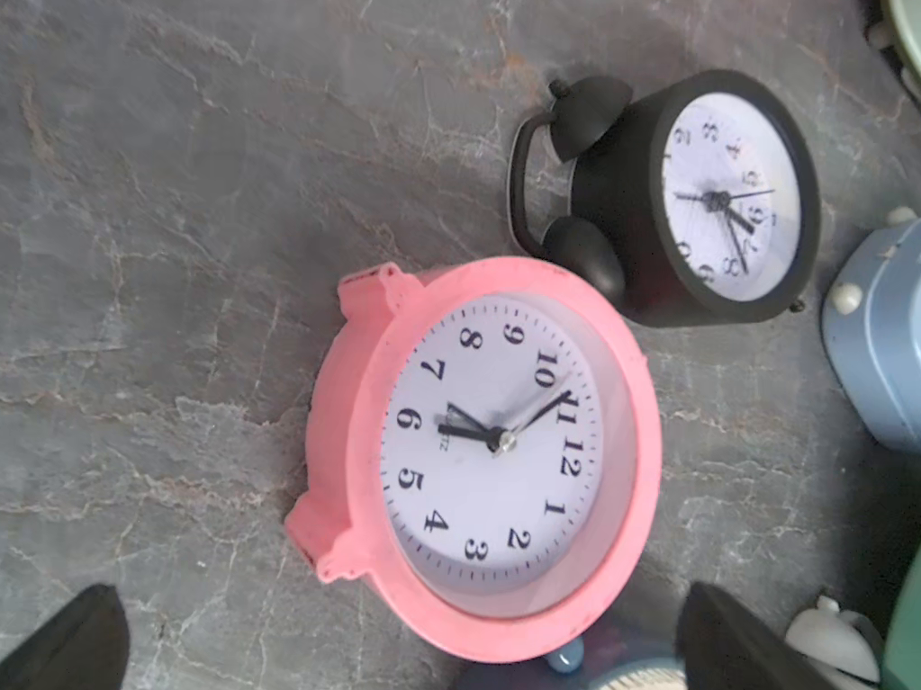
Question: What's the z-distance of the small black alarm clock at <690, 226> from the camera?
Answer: ~8.7 in

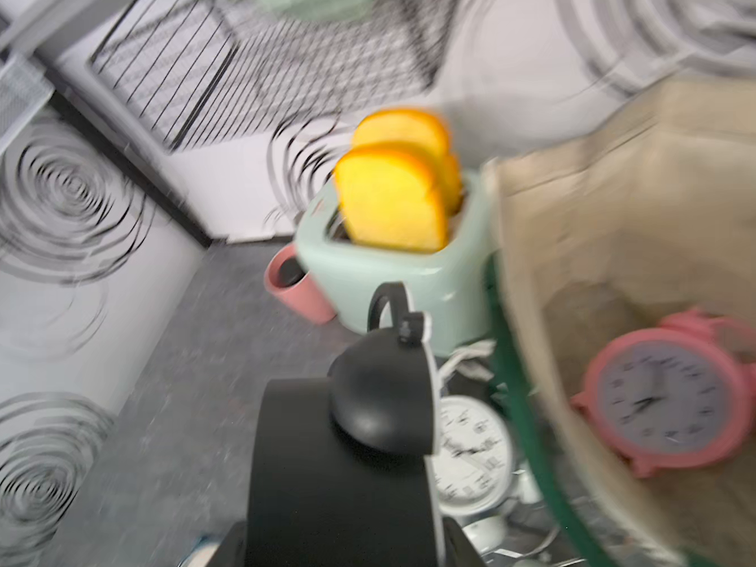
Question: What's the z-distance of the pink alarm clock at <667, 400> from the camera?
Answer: ~12.3 in

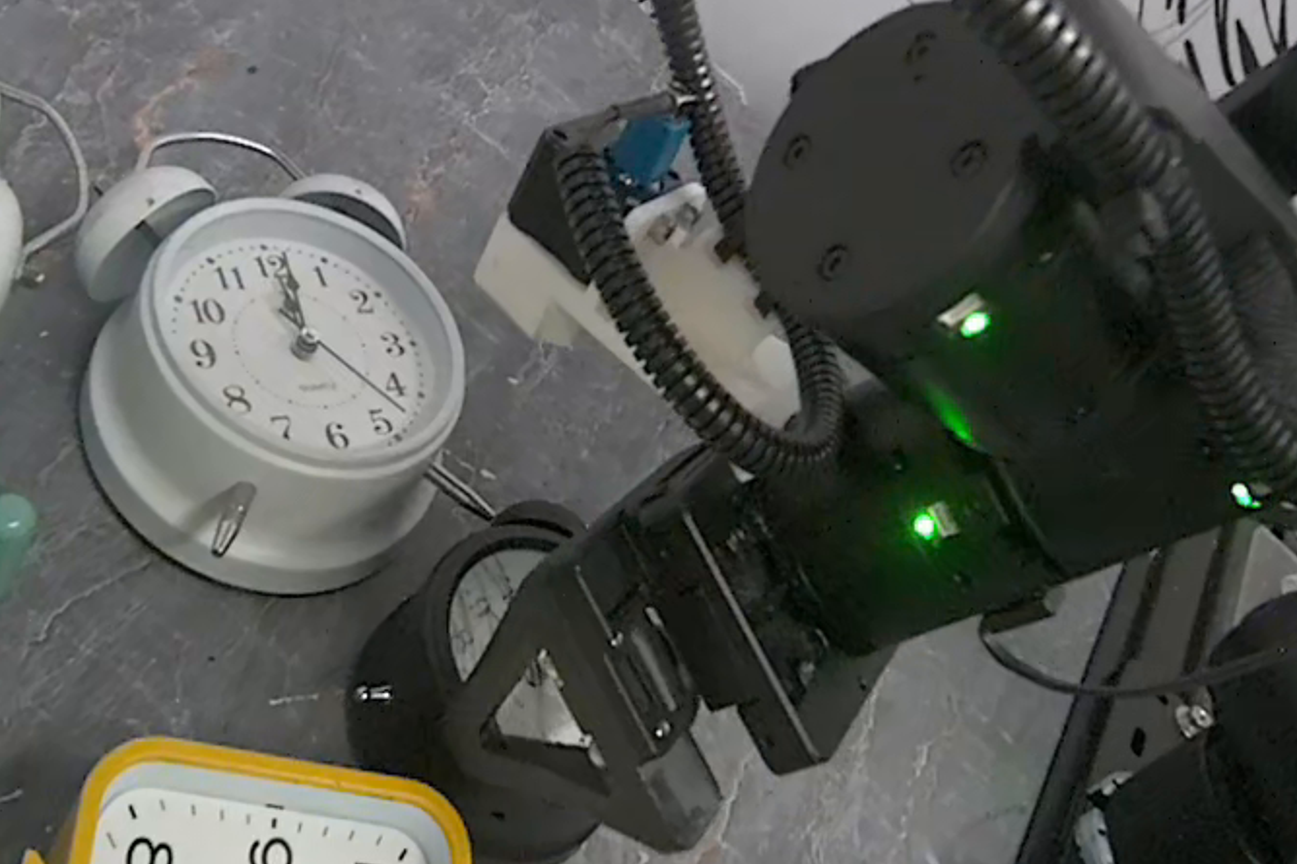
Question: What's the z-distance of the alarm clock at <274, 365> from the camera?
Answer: ~15.7 in

